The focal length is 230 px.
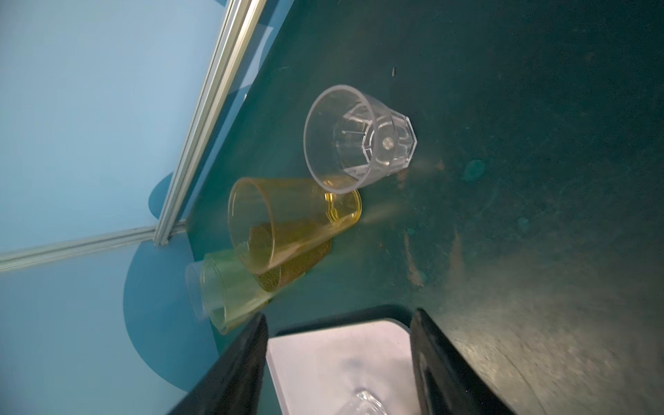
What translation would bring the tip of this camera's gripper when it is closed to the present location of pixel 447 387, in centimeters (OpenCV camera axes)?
(3.4, 0.3, -2.7)

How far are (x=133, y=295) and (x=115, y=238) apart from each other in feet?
0.572

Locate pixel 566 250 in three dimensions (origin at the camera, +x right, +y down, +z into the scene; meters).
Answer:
(0.172, 0.042, 0.173)

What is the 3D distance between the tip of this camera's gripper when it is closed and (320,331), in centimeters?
32.5

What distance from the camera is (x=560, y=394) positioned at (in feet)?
0.603

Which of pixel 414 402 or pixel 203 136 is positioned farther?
pixel 203 136

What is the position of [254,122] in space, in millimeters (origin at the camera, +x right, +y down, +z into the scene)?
(-152, -123, 449)

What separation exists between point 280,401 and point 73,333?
60.3 centimetres

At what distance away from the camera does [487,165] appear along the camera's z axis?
201mm

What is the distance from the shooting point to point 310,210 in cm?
22.5

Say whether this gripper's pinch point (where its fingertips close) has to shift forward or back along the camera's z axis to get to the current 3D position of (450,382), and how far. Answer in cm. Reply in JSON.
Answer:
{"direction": "back", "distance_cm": 2.9}

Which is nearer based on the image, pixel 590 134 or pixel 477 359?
pixel 590 134

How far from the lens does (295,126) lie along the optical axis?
37.0 cm

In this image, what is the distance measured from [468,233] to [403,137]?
4.06 inches

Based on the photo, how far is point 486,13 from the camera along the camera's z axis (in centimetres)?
19.0

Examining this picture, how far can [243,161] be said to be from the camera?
49.6cm

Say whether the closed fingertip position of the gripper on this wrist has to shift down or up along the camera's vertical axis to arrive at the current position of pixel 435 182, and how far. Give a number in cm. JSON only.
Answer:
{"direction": "up", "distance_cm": 5.9}

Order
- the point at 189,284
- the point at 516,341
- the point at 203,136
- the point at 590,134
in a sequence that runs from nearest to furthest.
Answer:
1. the point at 590,134
2. the point at 516,341
3. the point at 189,284
4. the point at 203,136

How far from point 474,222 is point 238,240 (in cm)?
22.7

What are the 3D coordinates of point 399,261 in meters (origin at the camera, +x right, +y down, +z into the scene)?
(0.076, 0.076, 0.269)

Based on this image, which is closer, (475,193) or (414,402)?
(475,193)

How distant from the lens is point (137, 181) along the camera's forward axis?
22.83 inches

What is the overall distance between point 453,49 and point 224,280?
0.340 meters

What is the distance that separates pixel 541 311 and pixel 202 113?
0.502 meters

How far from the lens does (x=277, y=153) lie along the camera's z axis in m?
0.410

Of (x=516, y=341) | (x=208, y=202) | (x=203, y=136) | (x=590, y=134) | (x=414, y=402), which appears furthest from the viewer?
(x=208, y=202)

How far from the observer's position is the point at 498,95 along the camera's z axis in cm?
19.1
